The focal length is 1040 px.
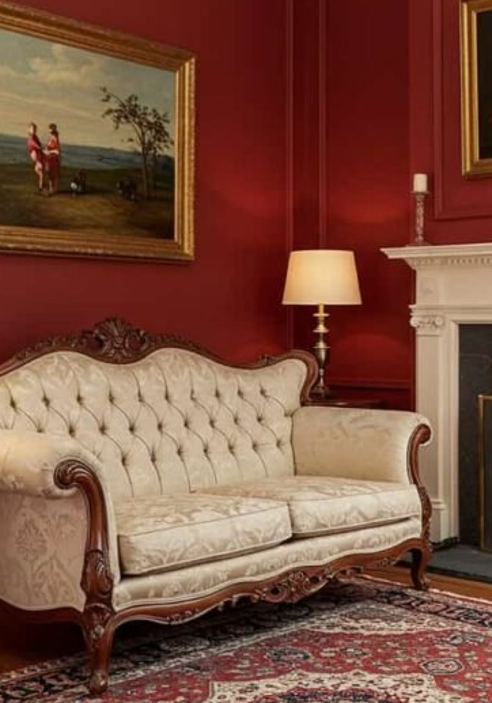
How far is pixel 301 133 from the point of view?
5378mm

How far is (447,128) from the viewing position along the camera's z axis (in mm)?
4682

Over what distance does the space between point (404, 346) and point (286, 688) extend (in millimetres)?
2426

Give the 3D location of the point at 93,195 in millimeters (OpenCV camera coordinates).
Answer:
(-630, -646, 4368)

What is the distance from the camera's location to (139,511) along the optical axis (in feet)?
10.6

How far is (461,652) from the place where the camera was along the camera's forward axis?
3.16 m

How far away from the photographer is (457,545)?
15.1 ft

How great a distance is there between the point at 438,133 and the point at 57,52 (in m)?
1.70

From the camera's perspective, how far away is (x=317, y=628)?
3470 millimetres

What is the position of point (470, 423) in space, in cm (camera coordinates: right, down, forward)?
(100, 32, 459)

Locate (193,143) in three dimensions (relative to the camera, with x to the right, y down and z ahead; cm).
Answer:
(-24, -94, 477)

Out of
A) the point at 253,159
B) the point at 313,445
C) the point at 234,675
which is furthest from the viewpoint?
the point at 253,159

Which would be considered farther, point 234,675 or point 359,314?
point 359,314

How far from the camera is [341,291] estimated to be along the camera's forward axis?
4692mm

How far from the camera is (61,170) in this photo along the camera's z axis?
167 inches

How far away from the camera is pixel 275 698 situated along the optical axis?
9.18ft

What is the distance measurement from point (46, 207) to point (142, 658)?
1.88 meters

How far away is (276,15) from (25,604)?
3364 mm

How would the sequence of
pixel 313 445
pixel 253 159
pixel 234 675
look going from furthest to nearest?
pixel 253 159 > pixel 313 445 > pixel 234 675

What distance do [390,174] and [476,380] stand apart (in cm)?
116

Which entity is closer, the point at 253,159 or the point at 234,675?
the point at 234,675

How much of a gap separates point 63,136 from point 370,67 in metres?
1.72
